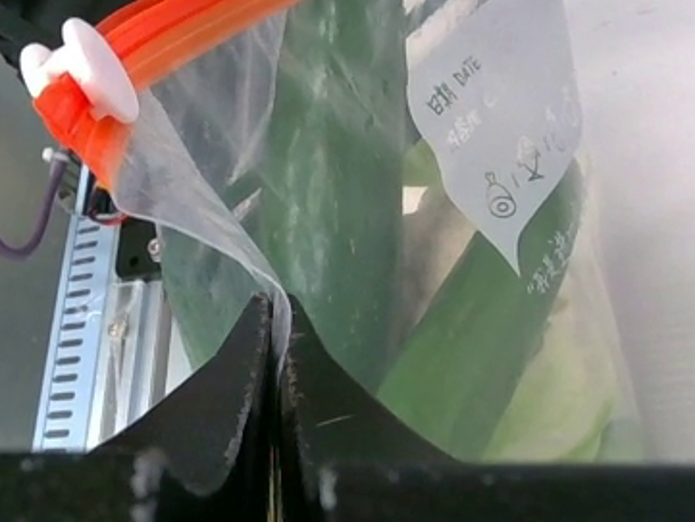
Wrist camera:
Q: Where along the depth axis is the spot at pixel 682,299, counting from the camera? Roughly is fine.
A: about 33 cm
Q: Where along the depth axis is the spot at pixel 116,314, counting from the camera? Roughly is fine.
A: about 44 cm
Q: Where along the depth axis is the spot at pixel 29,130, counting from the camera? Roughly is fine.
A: about 55 cm
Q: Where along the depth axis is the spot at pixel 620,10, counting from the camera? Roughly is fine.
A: about 40 cm
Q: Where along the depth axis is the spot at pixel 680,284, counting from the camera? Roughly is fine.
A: about 33 cm
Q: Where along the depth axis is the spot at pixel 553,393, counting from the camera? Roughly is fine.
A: about 32 cm
